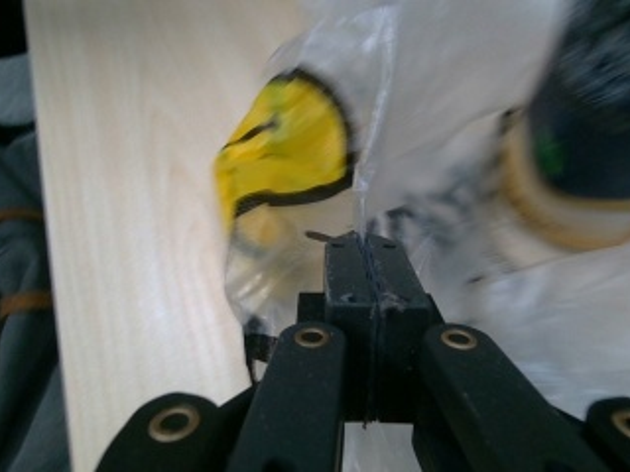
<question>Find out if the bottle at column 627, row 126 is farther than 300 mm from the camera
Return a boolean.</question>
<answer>false</answer>
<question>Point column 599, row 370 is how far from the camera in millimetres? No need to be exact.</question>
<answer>About 131 mm from the camera.</answer>
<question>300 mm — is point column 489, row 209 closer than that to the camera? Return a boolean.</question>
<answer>true</answer>
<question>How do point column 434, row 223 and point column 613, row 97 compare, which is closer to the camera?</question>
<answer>The closer one is point column 613, row 97.</answer>
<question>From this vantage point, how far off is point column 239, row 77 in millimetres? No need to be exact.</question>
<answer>About 225 mm.</answer>
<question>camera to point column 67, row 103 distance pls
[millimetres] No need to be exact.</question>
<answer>Roughly 247 mm.</answer>
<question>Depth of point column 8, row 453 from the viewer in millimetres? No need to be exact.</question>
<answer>Roughly 248 mm.</answer>
